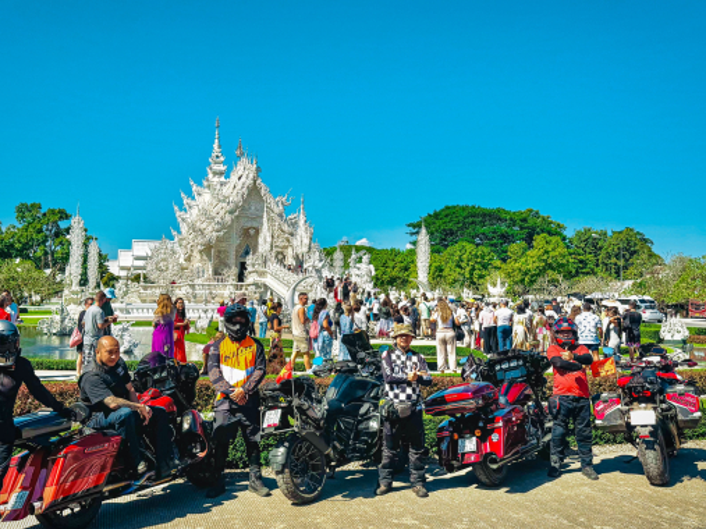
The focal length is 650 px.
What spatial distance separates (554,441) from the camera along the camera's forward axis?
6877 mm

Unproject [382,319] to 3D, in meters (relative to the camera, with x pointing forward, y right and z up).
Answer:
(22.34, 1.00, -1.91)

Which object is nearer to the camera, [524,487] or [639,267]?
[524,487]

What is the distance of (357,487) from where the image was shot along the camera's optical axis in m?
6.42

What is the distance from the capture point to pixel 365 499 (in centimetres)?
599

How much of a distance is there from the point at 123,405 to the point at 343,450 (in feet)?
6.87

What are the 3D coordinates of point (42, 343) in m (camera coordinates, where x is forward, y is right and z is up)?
(21.65, -10.50, -2.66)

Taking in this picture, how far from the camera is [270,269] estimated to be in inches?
1642

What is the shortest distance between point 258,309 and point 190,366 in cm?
1598

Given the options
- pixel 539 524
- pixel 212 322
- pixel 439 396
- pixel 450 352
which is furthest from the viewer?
pixel 212 322

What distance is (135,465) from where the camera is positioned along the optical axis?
17.3 ft

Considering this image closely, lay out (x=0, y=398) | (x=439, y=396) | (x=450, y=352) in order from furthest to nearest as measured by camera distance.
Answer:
(x=450, y=352) > (x=439, y=396) > (x=0, y=398)

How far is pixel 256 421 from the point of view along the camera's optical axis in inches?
243

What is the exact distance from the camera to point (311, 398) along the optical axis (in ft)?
20.0

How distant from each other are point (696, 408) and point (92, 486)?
592cm

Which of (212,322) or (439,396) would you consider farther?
(212,322)

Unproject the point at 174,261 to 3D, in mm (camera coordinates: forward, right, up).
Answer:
(45315, -12537, 229)

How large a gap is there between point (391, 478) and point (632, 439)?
8.44 feet

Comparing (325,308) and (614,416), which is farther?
(325,308)

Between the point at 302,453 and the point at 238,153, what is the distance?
48.7 meters

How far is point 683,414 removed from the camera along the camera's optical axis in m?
6.79

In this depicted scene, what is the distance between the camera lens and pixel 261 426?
237 inches

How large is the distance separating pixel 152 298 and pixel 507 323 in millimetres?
29687
